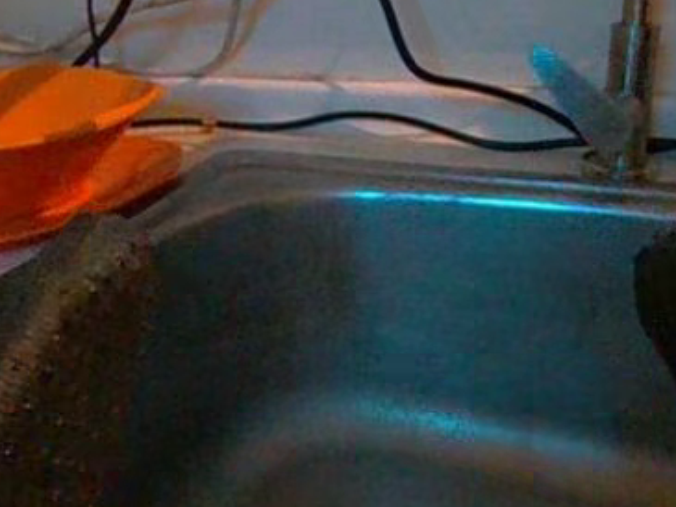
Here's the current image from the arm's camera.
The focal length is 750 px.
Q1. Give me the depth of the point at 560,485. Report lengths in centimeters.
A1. approximately 43.2 centimeters

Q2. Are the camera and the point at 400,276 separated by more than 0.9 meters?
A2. no

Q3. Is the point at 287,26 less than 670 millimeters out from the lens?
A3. yes

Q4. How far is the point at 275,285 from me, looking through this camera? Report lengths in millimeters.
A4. approximately 453 millimeters

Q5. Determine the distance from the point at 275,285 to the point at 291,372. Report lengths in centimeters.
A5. approximately 5.9 centimeters

